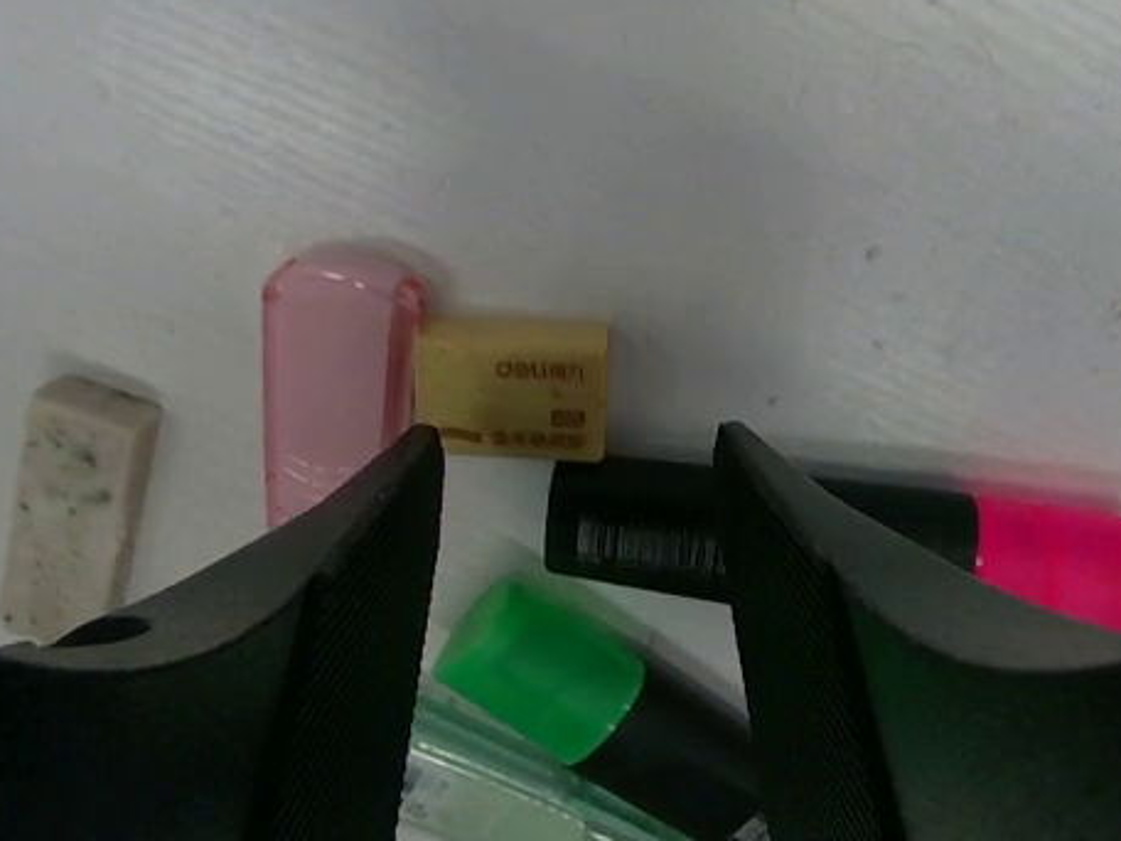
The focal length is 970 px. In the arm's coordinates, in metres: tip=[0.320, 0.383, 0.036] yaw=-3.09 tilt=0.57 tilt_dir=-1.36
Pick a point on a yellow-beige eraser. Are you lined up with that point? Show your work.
Yellow-beige eraser: at (515, 387)
Where the gripper would land: (586, 392)
Gap right in the picture ≈ -0.012 m
Gap up in the picture ≈ 0.001 m
Picture right, in the arm's axes = (cos(yaw), sin(yaw)) = (cos(-3.09), sin(-3.09)) = (-0.999, -0.052)
Picture up, in the arm's axes = (-sin(yaw), cos(yaw)) = (0.052, -0.999)
Move = gap right · picture right + gap up · picture up = -0.012 · (-0.999, -0.052) + 0.001 · (0.052, -0.999) = (0.012, 0.000) m
Goal = tip + move = (0.320, 0.383) + (0.012, 0.000) = (0.332, 0.383) m
Length of the move = √(0.012² + 0.000²) = 0.012 m
Lined up (within 0.02 m)? 0.012 < 0.02, so yes
